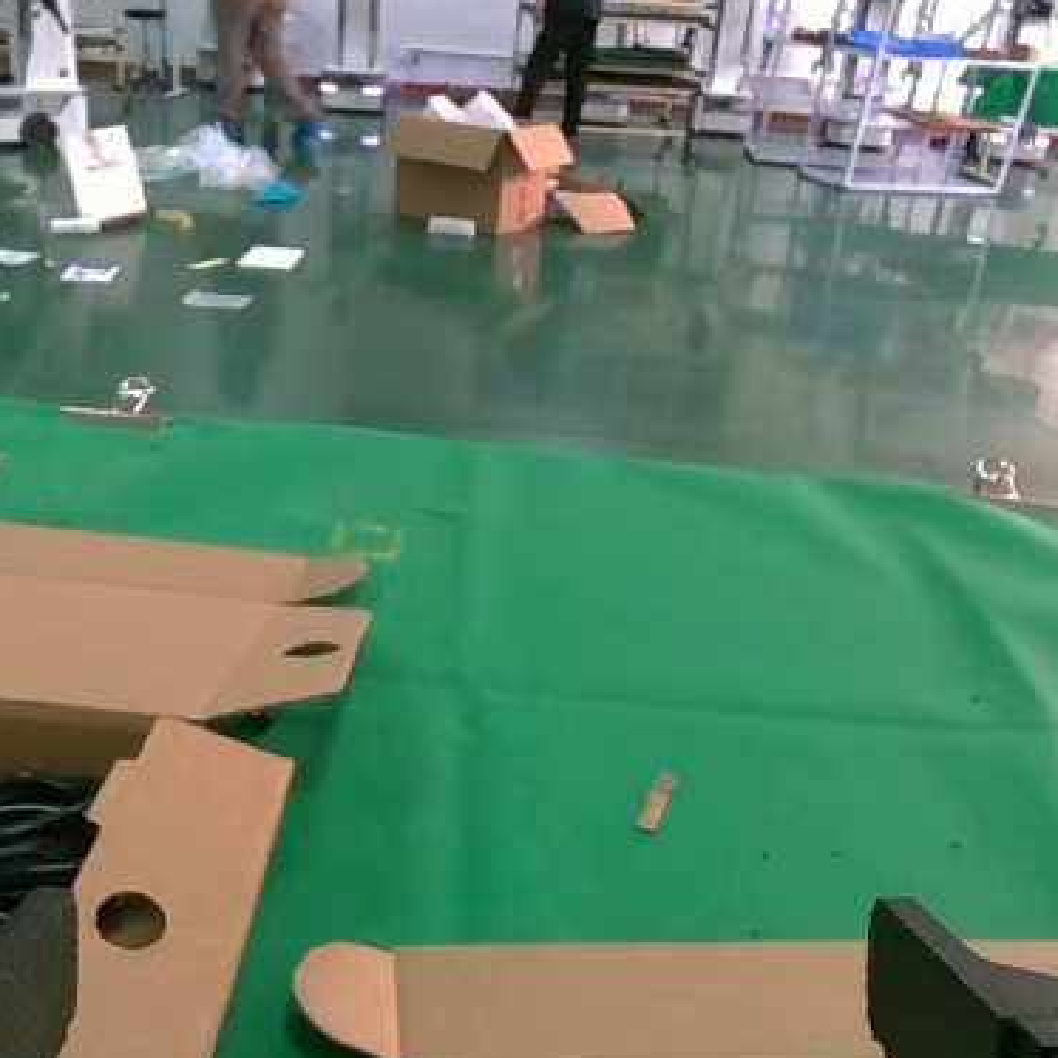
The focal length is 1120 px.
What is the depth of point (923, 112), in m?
4.714
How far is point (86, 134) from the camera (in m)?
3.868
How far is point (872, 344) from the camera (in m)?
3.281
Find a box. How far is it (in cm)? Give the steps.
Position in the image: (472, 171)
Endpoints: (397, 169), (547, 182)
Apparent size = sqrt((547 - 397)^2 + (182 - 169)^2) = 151 px
True size: about 56.6 cm
Distance = focal length * true size / apparent size = 1120 * 56.6 / 151 = 419.8 cm
